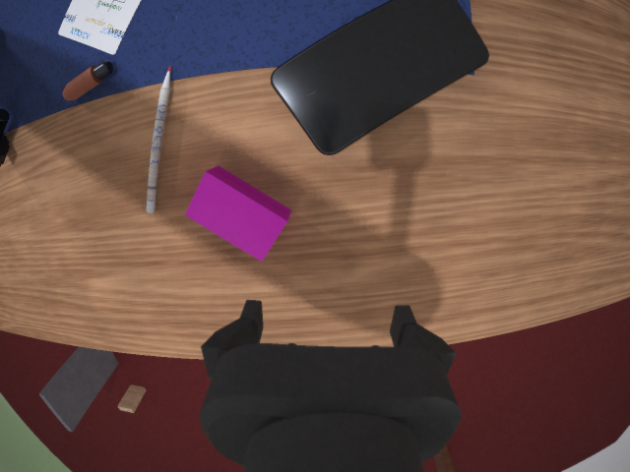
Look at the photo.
In the end effector's own frame, reaching the pen takes a move of thirteen centimetres left, ten centimetres up and seven centimetres forward.
For the jaws to reach the plug, they need to travel nineteen centimetres left, sixteen centimetres up and six centimetres forward.
Relative to where the jaws point in the wrist view, pixel (403, 199) is five centimetres up.
Lining up the fingers on the phone means moving them three centimetres right and fourteen centimetres up.
